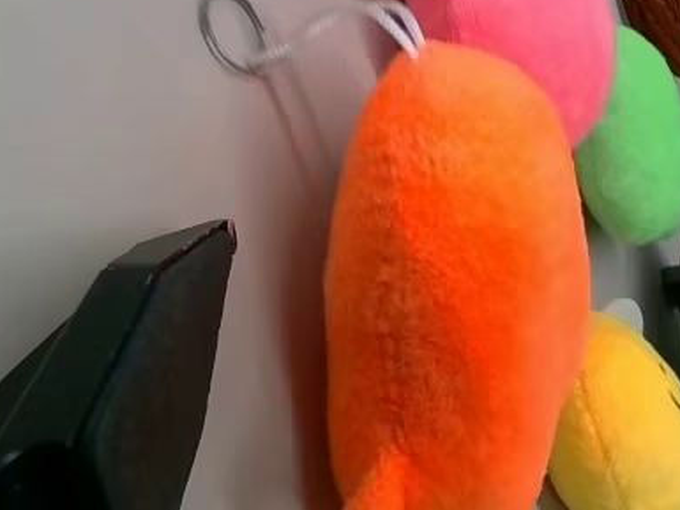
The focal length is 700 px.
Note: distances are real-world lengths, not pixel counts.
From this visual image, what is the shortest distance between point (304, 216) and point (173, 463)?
0.072m

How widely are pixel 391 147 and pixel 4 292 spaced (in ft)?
0.198

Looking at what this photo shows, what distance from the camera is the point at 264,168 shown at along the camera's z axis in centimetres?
13.6

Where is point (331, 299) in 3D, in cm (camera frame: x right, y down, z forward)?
(-0.1, 0.8, 12.4)

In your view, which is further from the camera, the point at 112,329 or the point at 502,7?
the point at 502,7

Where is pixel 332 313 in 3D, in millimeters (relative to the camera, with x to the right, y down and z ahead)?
(-1, 10, 123)

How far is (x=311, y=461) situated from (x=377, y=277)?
0.041 meters

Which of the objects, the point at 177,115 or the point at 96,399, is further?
the point at 177,115

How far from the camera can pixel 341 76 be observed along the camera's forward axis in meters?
0.163

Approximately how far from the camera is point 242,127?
0.133 meters

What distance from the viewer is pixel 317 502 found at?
0.133 meters

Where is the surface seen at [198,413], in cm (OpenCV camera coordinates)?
(-1.7, 2.0, 9.0)

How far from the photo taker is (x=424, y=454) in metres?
0.114

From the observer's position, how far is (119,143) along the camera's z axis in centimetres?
11.2

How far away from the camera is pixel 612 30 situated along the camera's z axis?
7.66 inches

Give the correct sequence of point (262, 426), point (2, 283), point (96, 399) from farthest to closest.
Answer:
1. point (262, 426)
2. point (2, 283)
3. point (96, 399)

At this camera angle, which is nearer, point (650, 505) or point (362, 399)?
point (362, 399)

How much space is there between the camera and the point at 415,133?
0.115m

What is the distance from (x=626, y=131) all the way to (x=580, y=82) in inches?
4.16

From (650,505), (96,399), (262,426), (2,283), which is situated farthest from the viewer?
(650,505)

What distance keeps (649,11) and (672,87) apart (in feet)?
0.734

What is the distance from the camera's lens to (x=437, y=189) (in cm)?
11.2

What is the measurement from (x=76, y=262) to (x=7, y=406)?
40 mm
